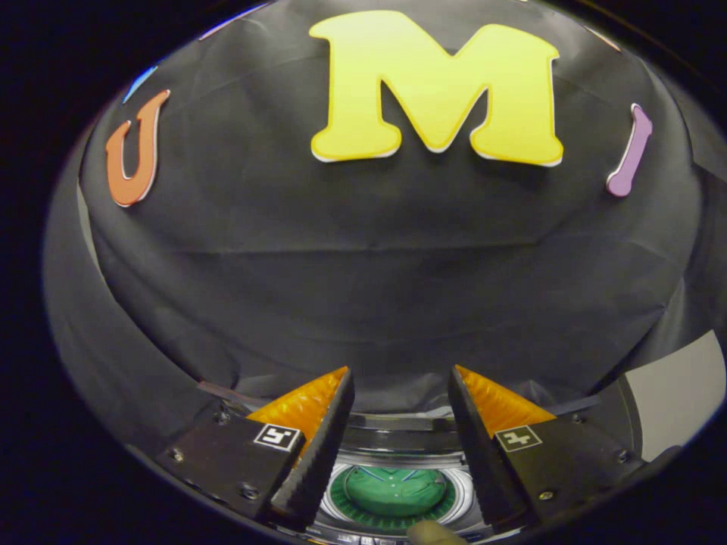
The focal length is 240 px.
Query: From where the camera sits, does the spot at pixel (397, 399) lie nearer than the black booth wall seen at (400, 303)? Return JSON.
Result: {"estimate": false}
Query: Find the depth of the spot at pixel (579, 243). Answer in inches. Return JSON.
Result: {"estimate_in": 13.2}
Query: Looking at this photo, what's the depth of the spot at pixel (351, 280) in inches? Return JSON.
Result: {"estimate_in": 17.2}
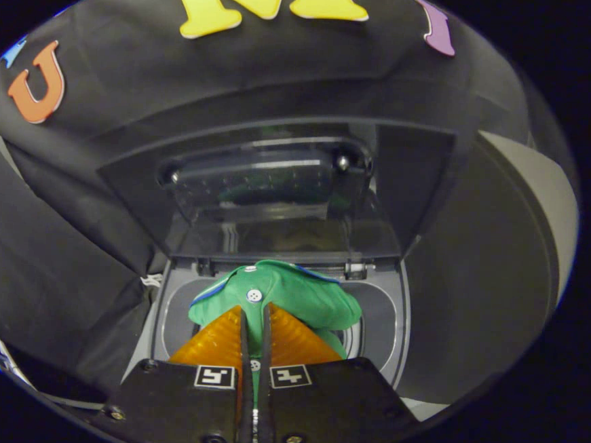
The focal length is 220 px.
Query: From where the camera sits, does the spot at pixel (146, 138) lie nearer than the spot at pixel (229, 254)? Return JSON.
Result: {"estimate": false}
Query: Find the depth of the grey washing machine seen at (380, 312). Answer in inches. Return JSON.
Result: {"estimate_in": 9.9}
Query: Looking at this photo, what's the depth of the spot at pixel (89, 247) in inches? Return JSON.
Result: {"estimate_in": 22.4}
